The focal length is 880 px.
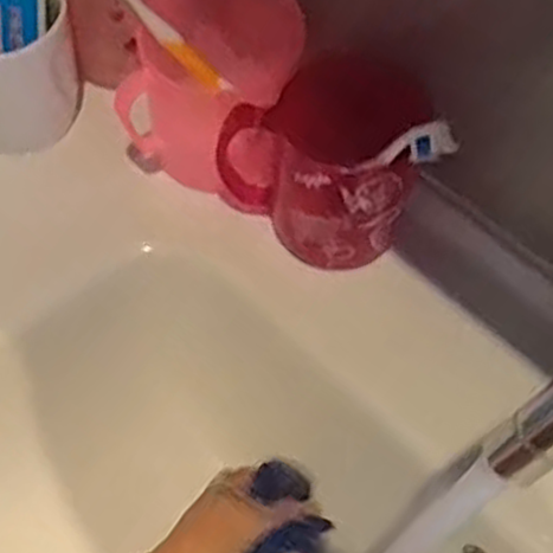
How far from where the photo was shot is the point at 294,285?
22.99 inches

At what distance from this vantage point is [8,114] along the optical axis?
573 millimetres

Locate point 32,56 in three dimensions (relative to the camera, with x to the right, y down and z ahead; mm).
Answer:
(-149, -132, 539)

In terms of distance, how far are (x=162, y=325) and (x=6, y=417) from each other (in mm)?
115

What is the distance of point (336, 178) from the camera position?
0.483 meters

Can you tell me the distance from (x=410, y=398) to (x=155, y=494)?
17.8 centimetres

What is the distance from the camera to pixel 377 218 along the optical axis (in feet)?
1.687

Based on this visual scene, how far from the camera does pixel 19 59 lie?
536mm

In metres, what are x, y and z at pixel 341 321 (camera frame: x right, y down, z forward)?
(0.042, 0.031, 0.586)

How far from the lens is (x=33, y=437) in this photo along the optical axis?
0.534 metres

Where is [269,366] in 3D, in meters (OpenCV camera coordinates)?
(-0.005, 0.060, 0.583)

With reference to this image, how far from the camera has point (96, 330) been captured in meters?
0.549

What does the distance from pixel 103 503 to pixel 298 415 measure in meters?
0.141

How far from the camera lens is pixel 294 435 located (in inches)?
22.95

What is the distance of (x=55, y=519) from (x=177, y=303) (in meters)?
0.158

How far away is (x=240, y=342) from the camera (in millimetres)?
580
